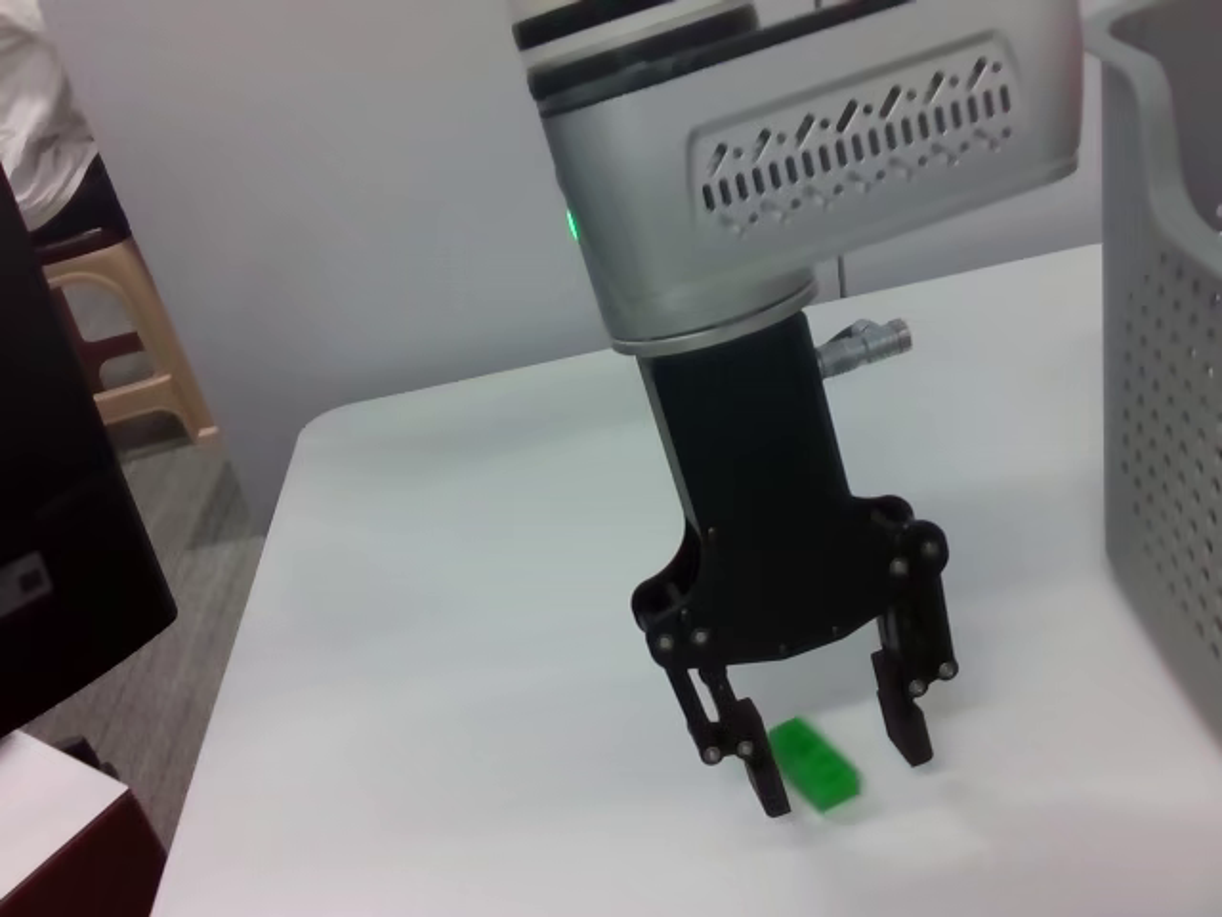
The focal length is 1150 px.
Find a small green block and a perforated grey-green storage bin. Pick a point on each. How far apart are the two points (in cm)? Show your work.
Small green block: pixel (812, 765), depth ≈ 36.5 cm
Perforated grey-green storage bin: pixel (1138, 191), depth ≈ 31.3 cm
Difference across the image ≈ 18.5 cm
Depth difference = 36.5 - 31.3 = 5.2 cm
Straight-line distance = √(difference across the image² + depth difference²) = √(18.5² + 5.2²) = 19.2 cm
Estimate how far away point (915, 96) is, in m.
0.239
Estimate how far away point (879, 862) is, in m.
0.340
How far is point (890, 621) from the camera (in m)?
0.322
